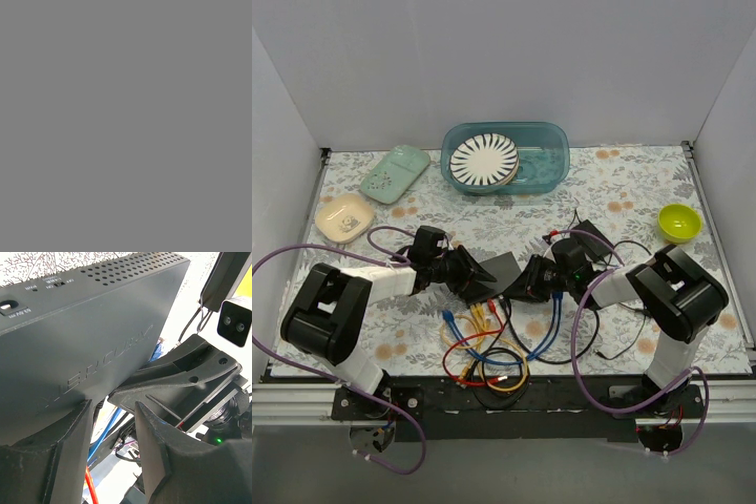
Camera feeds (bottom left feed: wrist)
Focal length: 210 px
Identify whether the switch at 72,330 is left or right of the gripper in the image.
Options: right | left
left
